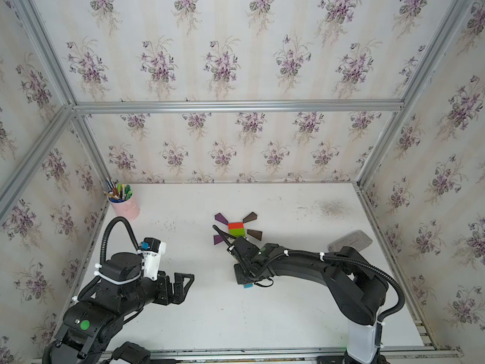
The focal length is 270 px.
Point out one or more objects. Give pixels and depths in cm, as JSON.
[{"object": "purple triangle block", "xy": [219, 217], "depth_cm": 107.7}, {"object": "coloured pens bunch", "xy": [117, 192], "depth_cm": 104.3}]
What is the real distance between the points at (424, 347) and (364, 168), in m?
0.73
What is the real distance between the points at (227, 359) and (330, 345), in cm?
31.2
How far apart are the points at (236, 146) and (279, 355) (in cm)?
78.7
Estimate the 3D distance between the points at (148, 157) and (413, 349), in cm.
118.2
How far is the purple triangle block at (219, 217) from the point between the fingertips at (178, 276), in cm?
42.7
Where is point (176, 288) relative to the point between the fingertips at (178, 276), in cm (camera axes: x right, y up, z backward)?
1.3, -0.1, 9.8
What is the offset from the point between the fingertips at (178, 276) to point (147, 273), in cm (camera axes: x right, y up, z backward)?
-5.1, 3.1, 9.5
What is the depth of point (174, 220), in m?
1.09
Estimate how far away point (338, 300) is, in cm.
51.7
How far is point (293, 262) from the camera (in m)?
0.60
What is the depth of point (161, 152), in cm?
114.2
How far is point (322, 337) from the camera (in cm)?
82.5
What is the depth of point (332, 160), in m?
1.19
